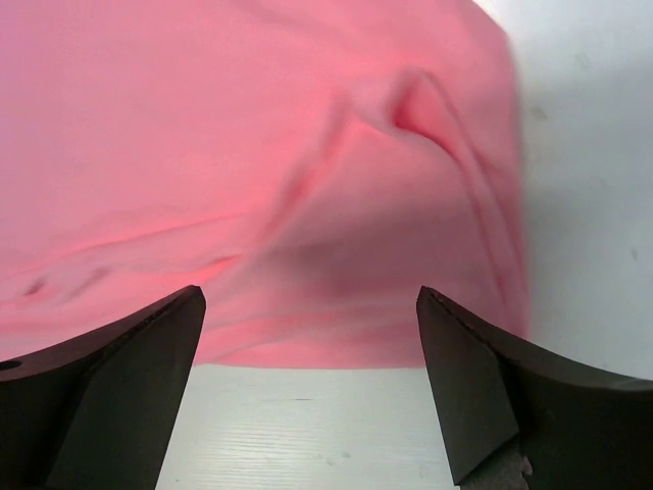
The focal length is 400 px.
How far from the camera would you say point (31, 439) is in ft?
0.208

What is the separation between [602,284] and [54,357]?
20.4 cm

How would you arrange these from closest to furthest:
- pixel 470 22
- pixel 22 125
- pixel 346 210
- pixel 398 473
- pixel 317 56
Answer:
pixel 470 22 → pixel 317 56 → pixel 346 210 → pixel 22 125 → pixel 398 473

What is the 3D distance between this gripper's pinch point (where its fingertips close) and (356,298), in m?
0.071

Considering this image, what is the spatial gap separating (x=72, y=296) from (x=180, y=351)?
203 millimetres

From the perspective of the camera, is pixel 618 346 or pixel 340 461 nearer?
pixel 618 346

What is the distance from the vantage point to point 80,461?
0.250 feet

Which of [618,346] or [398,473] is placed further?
[398,473]

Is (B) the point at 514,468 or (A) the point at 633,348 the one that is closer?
(B) the point at 514,468

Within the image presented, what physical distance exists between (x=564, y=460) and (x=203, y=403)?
0.890ft

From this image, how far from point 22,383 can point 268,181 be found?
153 mm

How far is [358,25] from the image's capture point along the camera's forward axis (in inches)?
6.42

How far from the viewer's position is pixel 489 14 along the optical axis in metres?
0.150

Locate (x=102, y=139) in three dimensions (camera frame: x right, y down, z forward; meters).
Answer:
(-0.125, -0.062, 0.220)

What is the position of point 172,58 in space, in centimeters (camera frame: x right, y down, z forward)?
(-7.4, -9.3, 19.1)

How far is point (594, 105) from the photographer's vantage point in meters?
0.152

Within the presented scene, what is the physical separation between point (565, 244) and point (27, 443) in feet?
0.634

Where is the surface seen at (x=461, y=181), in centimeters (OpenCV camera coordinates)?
(6.0, -3.1, 17.6)

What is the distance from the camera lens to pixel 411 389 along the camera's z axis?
231 mm

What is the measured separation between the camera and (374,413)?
24.7 centimetres

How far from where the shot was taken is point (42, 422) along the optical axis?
0.065 m

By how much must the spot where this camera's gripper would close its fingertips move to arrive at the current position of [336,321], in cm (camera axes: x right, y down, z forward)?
(1.2, 2.3, 7.7)

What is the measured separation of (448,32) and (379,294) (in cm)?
12.4

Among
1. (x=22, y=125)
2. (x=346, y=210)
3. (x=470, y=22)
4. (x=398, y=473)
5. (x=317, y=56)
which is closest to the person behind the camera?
(x=470, y=22)

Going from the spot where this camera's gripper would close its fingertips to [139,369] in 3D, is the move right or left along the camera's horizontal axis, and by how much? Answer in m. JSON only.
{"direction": "left", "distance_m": 0.040}

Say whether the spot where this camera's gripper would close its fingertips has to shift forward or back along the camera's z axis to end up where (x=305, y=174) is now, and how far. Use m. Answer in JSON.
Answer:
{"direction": "forward", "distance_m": 0.046}

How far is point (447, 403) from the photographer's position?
11.5 cm
